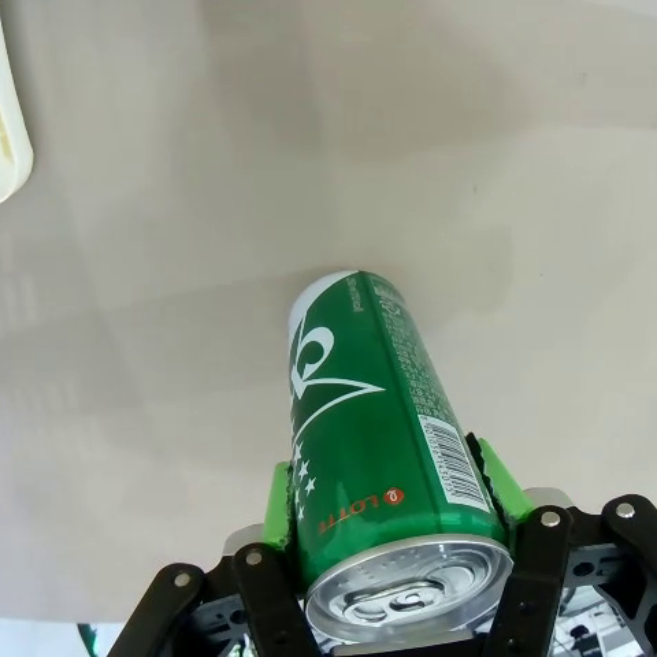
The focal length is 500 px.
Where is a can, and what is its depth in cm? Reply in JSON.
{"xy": [400, 534], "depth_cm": 10.6}
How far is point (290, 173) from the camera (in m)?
0.180
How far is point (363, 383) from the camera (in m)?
0.153
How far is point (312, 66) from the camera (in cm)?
15.9
